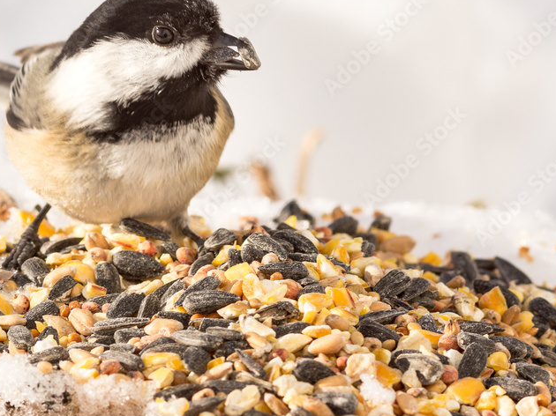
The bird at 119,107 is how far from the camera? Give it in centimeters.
18.3
